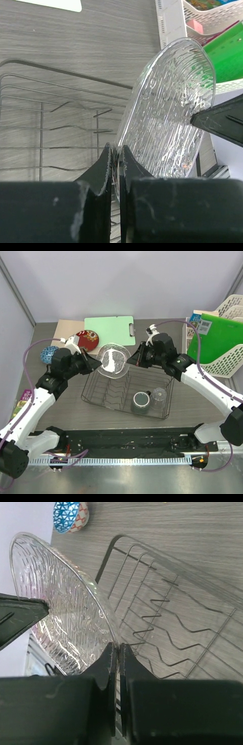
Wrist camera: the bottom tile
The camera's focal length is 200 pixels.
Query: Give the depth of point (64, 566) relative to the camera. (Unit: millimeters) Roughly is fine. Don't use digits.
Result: One hundred fifty-nine millimetres.
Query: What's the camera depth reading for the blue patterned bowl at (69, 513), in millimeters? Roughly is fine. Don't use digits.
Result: Five hundred thirty-nine millimetres.
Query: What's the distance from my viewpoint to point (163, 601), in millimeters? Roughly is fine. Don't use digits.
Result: Three hundred seventy-six millimetres.
